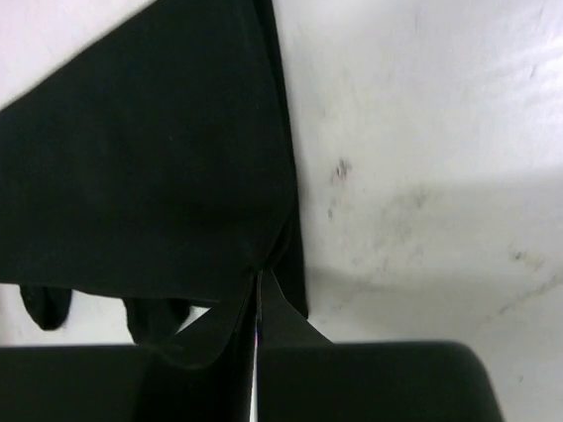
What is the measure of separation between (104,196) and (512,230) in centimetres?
22.9

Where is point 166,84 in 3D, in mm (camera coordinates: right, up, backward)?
(-61, 67, -206)

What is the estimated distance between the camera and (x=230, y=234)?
0.191 m

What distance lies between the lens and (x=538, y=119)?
0.380 ft

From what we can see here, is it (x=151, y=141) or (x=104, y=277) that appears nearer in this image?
(x=151, y=141)

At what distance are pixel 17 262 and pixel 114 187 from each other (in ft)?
0.465

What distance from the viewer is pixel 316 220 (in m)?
0.167

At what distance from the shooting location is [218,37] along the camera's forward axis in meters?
0.183

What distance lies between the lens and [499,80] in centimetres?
12.0

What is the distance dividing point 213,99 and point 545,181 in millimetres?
140

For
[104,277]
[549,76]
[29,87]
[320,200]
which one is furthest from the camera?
[29,87]

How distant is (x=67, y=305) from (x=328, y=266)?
27.4 centimetres

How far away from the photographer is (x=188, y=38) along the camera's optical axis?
193 mm

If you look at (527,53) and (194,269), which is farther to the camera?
(194,269)

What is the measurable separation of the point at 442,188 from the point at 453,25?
52 mm

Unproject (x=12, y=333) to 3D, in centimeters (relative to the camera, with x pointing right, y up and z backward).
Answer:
(-32.1, -14.6, -44.6)

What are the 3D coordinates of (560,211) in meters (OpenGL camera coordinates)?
(0.082, 0.000, -0.115)

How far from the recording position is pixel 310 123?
0.162m

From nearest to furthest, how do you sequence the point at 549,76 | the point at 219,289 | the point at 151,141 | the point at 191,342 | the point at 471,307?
the point at 191,342 < the point at 549,76 < the point at 471,307 < the point at 219,289 < the point at 151,141

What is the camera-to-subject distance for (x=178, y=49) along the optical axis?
19.8cm

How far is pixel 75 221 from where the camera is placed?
274 mm

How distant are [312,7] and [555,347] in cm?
14.6

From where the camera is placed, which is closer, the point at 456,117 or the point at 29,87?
the point at 456,117
